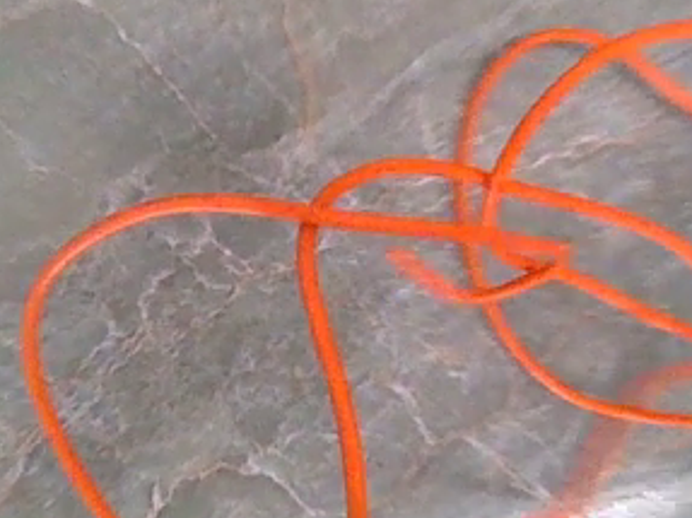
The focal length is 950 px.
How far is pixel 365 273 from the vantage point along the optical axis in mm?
151

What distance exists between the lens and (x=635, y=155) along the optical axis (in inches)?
6.11

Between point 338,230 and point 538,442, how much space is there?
0.164 feet

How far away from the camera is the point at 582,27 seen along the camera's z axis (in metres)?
0.151

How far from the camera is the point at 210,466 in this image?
0.151 metres

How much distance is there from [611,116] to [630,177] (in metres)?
0.011

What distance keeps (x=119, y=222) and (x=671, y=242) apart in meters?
0.090

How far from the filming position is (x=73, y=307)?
0.474 feet

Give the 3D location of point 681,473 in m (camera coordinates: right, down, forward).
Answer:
(0.059, 0.038, 0.165)

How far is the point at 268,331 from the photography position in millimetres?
150

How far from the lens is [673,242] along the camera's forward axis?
159 millimetres

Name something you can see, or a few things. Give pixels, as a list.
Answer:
- thin orange-red wire [326, 369]

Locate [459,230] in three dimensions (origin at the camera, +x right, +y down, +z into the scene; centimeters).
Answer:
(1.8, -0.5, 15.2)

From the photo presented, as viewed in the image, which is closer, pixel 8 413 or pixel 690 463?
pixel 8 413

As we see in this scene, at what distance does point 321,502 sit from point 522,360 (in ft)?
0.133

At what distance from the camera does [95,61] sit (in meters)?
0.140

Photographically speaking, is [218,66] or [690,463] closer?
[218,66]
